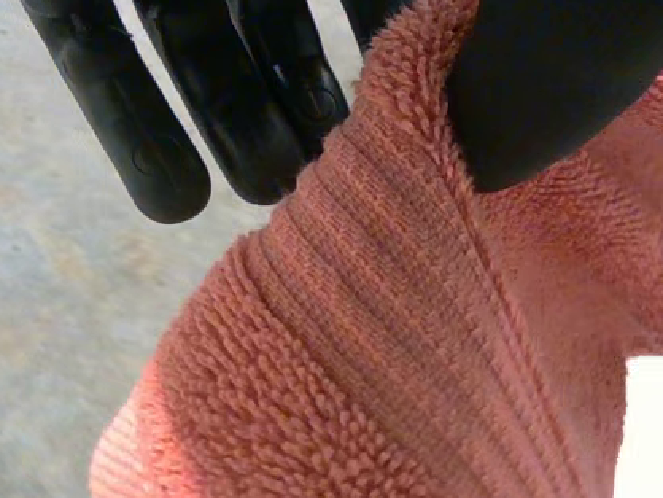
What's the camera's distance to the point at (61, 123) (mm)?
The point at (61, 123) has a depth from the camera of 626 mm.
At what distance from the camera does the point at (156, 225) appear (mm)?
In camera coordinates, the point at (156, 225) has a depth of 639 mm.
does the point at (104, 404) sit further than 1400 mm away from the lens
No.
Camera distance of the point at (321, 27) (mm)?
Seen from the camera, the point at (321, 27) lies at a depth of 668 mm.
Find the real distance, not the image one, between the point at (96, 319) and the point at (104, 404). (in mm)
The actual distance between the point at (96, 319) and the point at (104, 404) is close to 85 mm.
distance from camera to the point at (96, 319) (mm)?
The range from the camera to the point at (96, 319) is 629 mm.
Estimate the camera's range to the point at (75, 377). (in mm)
The z-distance from the camera to the point at (75, 377) is 625 mm.
